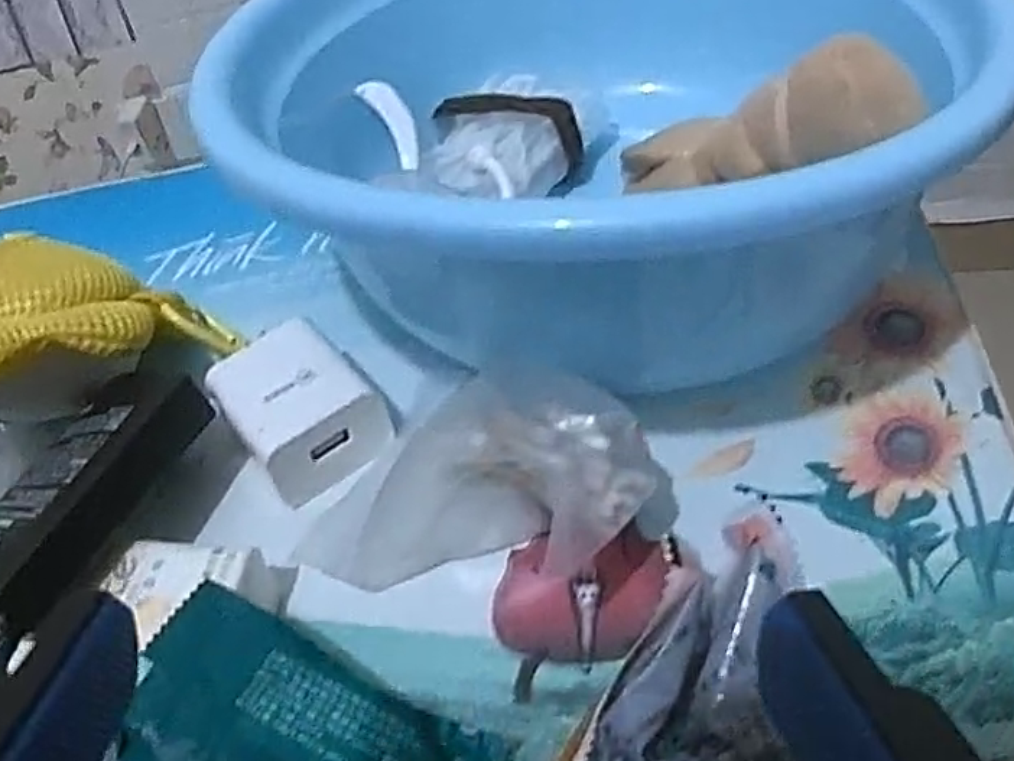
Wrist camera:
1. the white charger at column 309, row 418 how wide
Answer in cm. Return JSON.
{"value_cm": 3.8}
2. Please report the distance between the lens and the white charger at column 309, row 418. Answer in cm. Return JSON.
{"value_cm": 23.9}
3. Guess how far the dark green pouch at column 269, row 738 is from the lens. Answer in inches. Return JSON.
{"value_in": 7.0}
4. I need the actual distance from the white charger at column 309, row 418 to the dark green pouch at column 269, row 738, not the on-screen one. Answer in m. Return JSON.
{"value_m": 0.091}
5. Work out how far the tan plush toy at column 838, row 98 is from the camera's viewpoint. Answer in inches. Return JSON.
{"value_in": 7.9}
